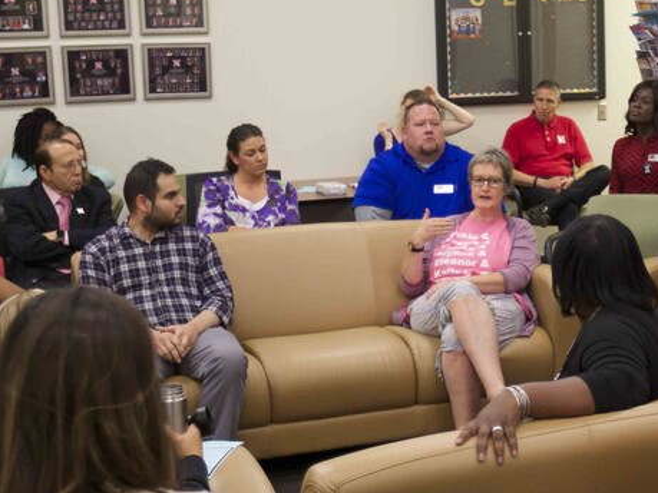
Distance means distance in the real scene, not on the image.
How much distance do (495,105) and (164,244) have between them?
4.03 m

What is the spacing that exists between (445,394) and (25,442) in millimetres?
3225

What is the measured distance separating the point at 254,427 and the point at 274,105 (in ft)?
11.5

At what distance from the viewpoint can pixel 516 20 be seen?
8183mm

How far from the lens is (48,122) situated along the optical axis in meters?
6.98

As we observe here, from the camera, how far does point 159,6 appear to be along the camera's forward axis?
749 centimetres

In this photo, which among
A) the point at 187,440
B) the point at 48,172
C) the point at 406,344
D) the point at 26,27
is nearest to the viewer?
the point at 187,440

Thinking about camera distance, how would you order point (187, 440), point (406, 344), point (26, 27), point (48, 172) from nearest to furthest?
point (187, 440), point (406, 344), point (48, 172), point (26, 27)

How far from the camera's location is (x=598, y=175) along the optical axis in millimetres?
7205

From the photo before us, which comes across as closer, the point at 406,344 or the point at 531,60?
the point at 406,344

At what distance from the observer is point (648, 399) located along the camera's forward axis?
2.68 m

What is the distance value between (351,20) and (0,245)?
2.92m

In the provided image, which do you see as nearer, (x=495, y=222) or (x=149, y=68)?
(x=495, y=222)

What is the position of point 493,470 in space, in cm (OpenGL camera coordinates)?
(30, -40, -220)

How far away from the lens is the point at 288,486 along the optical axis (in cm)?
458

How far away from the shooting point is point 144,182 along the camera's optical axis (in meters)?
4.64

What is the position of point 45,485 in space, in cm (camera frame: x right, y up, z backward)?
(-36, -30, -161)

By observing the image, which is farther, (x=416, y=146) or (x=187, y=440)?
(x=416, y=146)

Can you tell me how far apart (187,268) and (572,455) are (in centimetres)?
272

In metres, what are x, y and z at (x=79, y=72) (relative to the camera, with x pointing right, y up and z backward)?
(-1.46, 1.03, -7.40)

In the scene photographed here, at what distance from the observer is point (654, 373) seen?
274 cm

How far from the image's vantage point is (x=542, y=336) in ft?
15.7

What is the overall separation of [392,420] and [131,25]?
145 inches
